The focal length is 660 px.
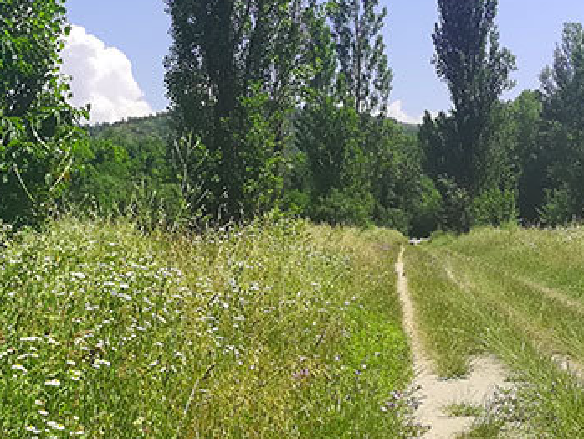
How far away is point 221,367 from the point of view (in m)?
4.11

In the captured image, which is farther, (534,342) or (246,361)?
(534,342)

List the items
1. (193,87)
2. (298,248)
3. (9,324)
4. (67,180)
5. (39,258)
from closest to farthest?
(9,324), (39,258), (67,180), (298,248), (193,87)

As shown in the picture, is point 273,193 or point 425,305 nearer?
point 425,305

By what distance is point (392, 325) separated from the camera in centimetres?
859

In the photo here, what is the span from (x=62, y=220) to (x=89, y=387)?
3.43 meters

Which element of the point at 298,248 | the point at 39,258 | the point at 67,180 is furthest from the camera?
the point at 298,248

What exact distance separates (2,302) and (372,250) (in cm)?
1675

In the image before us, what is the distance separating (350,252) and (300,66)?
13.6 feet

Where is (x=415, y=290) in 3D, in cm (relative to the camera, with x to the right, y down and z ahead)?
(231, 136, 1274)

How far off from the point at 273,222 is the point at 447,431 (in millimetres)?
7682

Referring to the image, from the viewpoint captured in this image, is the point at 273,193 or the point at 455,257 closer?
the point at 273,193

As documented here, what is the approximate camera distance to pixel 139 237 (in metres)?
6.30

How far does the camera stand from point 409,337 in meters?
8.50

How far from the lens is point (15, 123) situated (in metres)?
6.14

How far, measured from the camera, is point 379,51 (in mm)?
34672

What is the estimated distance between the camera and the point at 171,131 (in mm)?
13639

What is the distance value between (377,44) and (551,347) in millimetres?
29308

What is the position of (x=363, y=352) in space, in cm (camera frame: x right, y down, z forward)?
(68, 130, 648)

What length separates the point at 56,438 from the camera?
2545mm

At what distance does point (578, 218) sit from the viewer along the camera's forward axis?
4000cm

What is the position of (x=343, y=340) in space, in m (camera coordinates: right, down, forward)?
(0.49, 1.18, 6.44)

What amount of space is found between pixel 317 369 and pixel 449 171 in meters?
34.4
